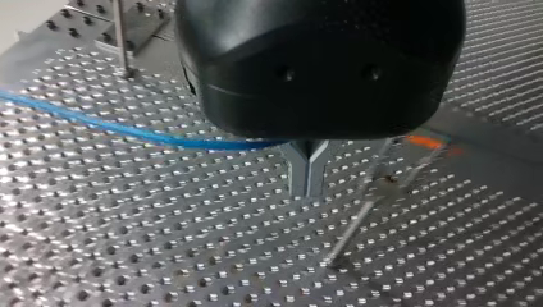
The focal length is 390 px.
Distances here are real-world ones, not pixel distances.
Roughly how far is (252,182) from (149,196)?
0.099m

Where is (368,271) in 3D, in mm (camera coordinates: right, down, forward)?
(83, 96, 353)

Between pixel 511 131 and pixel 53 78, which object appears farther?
pixel 511 131

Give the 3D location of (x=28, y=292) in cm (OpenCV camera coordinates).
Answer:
(-18.4, 9.5, 29.0)

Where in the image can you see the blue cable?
[127, 131]

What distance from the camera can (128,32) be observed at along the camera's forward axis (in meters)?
0.492

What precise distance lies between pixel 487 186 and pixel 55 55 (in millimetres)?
517

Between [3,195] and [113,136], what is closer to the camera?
[3,195]

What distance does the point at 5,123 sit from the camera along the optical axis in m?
0.377

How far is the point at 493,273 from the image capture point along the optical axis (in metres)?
0.376

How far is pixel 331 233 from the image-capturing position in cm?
37.0

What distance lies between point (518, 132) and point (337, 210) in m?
0.306

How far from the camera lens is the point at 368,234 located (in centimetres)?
37.8

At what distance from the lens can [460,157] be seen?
469 millimetres

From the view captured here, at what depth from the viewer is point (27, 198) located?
0.335 m

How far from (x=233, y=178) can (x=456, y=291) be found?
23.3cm

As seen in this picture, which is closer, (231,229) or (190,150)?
(231,229)

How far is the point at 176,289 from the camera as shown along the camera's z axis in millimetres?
311
